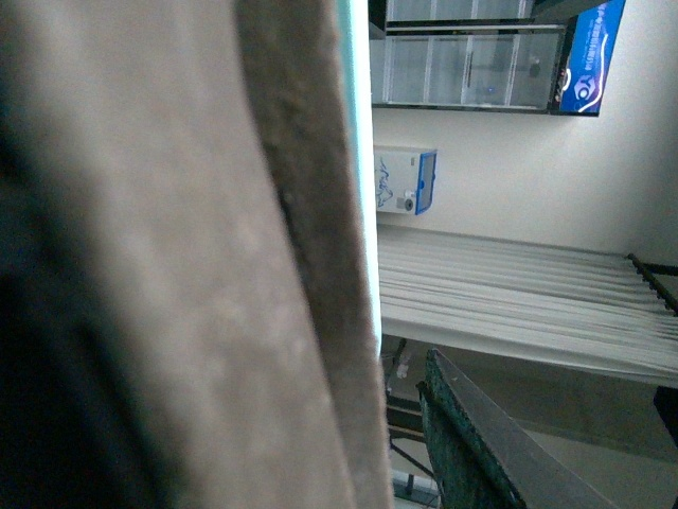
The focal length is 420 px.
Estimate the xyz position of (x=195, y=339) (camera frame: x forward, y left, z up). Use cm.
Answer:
(5.3, 1.8, -1.0)

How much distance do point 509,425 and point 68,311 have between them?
63mm

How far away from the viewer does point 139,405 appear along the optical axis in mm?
49

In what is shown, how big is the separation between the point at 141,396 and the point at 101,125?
3.2 centimetres

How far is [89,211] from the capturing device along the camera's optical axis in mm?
47

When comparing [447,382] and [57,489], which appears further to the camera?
[447,382]

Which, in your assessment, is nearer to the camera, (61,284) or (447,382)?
(61,284)

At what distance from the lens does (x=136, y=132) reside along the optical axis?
51 millimetres

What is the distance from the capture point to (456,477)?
7.9 centimetres

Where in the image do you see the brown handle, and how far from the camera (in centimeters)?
(212, 265), 5.7 centimeters

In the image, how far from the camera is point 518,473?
61 mm

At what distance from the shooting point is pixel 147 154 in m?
0.052

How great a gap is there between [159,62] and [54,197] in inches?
0.85

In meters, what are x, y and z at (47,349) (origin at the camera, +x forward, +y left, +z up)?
(0.048, 0.033, -0.010)

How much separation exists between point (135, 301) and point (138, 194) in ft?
0.042

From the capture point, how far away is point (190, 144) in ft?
0.184

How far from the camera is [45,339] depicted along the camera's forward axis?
4.8 centimetres
